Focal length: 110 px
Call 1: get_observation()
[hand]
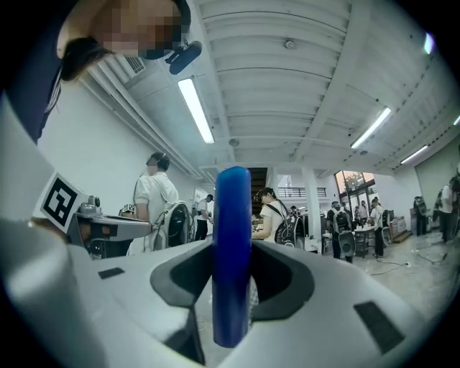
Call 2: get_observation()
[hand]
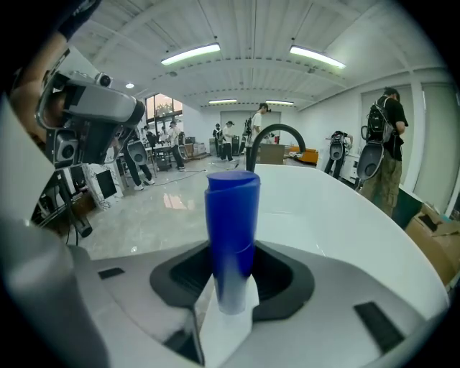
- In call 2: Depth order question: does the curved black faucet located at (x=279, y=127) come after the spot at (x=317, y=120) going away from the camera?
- no
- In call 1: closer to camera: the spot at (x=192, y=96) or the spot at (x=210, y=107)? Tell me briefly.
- That's the spot at (x=192, y=96).
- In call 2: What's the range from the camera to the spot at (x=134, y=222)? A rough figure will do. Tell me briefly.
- Estimated at 1.0 m.
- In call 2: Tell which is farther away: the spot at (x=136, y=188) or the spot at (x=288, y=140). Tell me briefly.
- The spot at (x=288, y=140), it's more distant.
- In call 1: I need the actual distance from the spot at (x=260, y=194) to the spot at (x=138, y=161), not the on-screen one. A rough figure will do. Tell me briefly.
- Estimated: 2.5 m.
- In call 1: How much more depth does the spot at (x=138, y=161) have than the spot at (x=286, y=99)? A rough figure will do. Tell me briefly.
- 0.5 m behind.
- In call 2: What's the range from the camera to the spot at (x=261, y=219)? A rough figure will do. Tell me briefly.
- 1.0 m from the camera.
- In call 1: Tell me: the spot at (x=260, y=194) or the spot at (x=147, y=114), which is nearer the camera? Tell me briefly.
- Going with the spot at (x=260, y=194).
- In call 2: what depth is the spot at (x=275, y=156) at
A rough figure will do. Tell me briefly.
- About 2.0 m.
